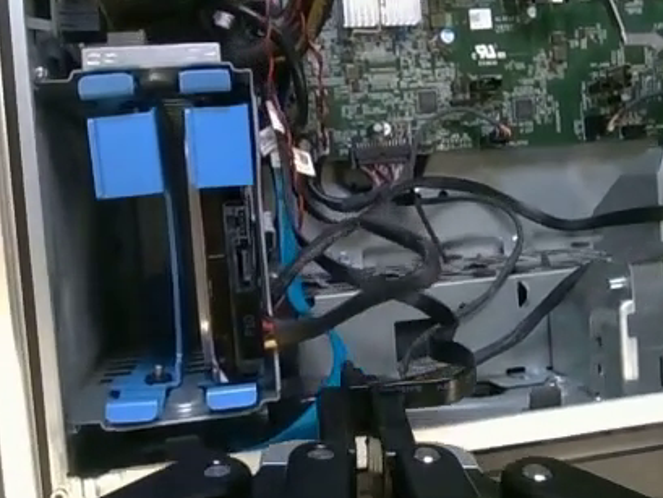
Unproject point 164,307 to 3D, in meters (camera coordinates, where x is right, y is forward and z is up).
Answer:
(-0.090, 0.343, -0.031)

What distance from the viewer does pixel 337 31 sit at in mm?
348

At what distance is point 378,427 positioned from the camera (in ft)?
0.436

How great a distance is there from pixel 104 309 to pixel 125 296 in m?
0.048

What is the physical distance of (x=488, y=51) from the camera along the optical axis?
1.203 ft

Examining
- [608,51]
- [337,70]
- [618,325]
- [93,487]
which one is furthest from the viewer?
[608,51]

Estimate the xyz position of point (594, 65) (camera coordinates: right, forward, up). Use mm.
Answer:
(156, 381, 109)

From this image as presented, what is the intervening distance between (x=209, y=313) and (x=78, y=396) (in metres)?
0.051

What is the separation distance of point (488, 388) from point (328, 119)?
164mm

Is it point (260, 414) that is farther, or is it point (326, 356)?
point (326, 356)

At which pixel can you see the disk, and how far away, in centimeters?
(230, 257), 21.7 centimeters

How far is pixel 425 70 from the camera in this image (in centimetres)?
36.0

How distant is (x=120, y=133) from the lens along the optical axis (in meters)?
0.202

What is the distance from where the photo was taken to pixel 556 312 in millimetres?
287

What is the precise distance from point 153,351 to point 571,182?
26.5 cm

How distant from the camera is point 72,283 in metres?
0.236

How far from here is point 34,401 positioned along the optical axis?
19.5 cm

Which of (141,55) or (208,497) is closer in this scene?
(208,497)

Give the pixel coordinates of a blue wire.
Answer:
(337,354)
